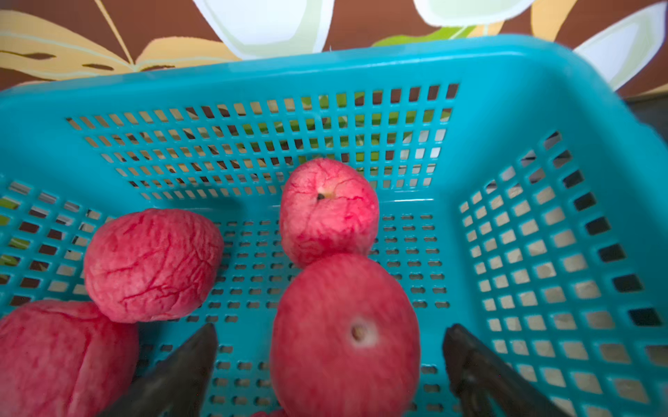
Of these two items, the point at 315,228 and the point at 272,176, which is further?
the point at 272,176

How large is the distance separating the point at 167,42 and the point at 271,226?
133mm

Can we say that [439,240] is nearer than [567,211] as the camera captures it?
No

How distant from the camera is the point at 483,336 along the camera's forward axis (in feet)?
0.48

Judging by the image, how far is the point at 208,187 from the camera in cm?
19.7

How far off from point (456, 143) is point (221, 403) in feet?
0.73

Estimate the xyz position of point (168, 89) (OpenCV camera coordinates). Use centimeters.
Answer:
(-9.6, -6.4, 13.6)

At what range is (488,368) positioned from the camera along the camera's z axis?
71 mm

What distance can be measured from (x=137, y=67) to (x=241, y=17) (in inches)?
3.23

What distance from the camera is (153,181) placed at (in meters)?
0.19

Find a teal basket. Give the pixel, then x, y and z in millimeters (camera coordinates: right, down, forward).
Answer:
(252,72), at (-44, -70, 131)

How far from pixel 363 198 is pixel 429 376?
11.2 cm

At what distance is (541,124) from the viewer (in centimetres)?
11.6

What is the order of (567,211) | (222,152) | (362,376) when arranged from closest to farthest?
1. (362,376)
2. (567,211)
3. (222,152)

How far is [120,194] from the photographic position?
0.649ft

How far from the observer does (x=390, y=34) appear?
0.453 ft

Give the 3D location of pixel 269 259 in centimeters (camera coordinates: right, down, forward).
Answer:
(-5.0, 4.0, 18.9)

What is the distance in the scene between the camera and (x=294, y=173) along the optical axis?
0.482 ft
